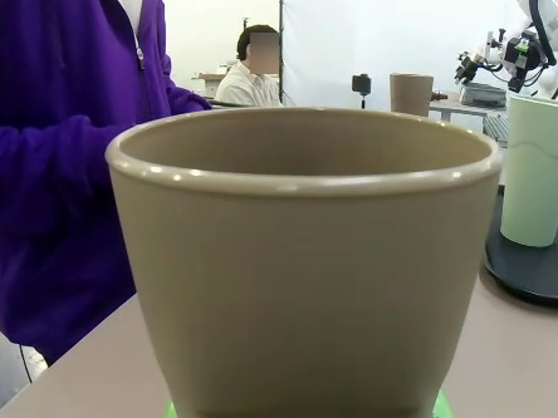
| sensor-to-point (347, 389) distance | 7.1 cm |
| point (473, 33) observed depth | 242.7 cm |
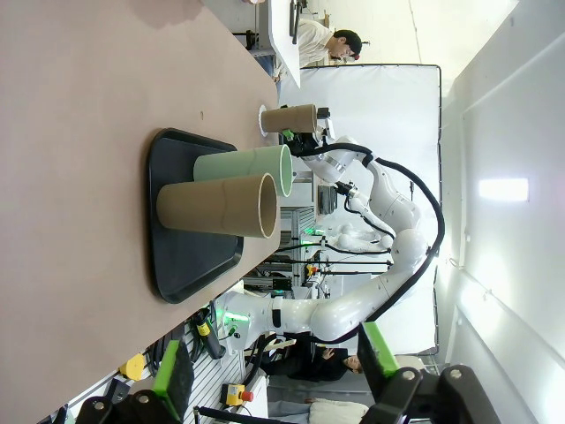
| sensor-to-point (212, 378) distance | 88.7 cm |
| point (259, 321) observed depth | 93.7 cm |
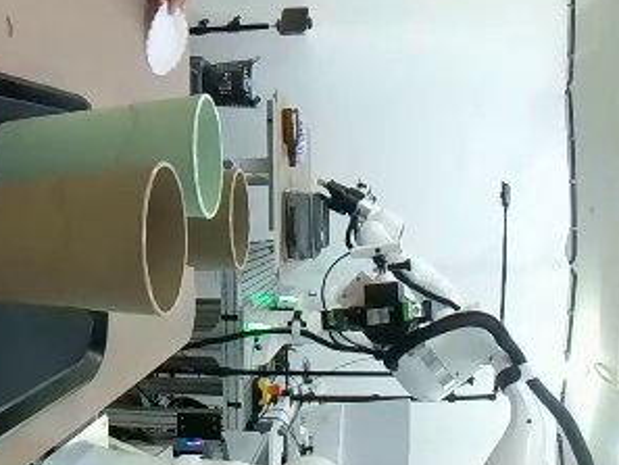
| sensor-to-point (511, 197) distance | 298.9 cm |
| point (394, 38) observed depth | 297.6 cm |
